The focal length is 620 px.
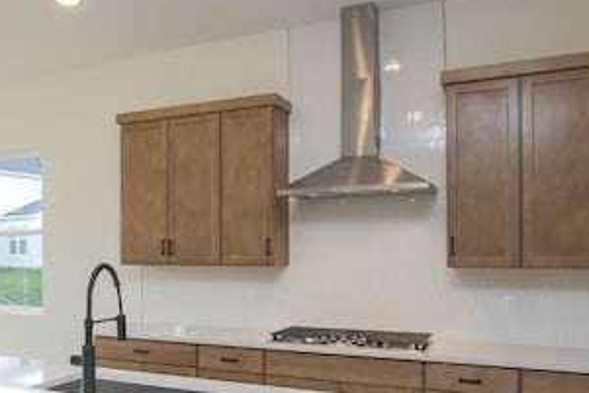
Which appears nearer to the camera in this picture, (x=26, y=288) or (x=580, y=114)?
(x=580, y=114)

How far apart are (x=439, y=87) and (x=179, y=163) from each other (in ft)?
5.41

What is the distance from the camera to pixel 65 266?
15.8ft

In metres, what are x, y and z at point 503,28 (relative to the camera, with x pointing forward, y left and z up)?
(3.87, -1.14, 0.93)

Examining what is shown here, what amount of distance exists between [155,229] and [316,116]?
1297 mm

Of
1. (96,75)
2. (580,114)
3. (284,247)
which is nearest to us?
(580,114)

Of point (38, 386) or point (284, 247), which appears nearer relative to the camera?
point (38, 386)

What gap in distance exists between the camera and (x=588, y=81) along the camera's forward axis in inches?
134

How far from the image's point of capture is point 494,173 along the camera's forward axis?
11.5ft

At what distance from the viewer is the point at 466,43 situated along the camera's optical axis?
12.9 ft

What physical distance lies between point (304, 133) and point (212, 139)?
0.61m

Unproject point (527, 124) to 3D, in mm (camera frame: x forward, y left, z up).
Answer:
(3467, -1143, 351)

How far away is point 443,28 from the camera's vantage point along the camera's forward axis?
3973 mm

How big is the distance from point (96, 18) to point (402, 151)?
2.07 m

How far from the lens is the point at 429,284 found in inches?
153

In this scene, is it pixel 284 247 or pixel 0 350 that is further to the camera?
pixel 0 350

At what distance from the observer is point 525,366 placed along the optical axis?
3137 mm

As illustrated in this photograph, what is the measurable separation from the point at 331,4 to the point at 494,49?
956mm

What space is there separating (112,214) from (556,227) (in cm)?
299

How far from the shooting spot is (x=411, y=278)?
392 cm

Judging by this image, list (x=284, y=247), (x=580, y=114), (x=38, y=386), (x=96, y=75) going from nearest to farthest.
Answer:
(x=38, y=386), (x=580, y=114), (x=284, y=247), (x=96, y=75)

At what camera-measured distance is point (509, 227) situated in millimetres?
3471

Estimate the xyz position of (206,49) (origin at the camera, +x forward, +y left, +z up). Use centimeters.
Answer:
(450, 65, 104)
